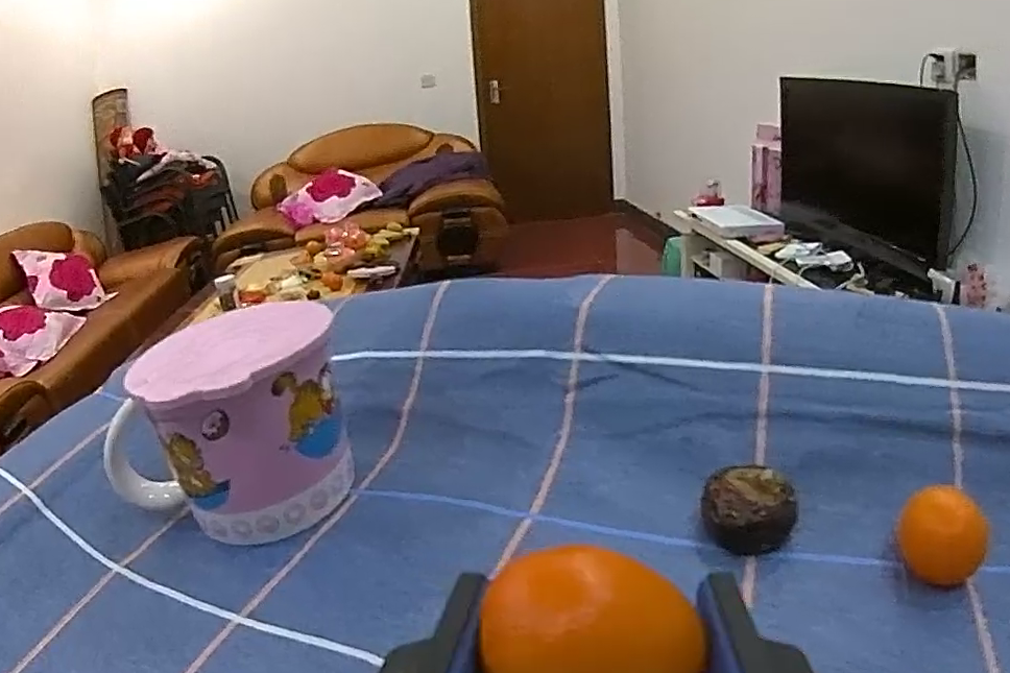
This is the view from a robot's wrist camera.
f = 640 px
* **distance the dark round fruit at (x=748, y=509) to the blue checked cloth at (x=717, y=385):** 7.2 centimeters
* **the dark round fruit width across:** 3.9 centimeters
* **closer to camera (the blue checked cloth vs the pink cartoon mug):** The pink cartoon mug
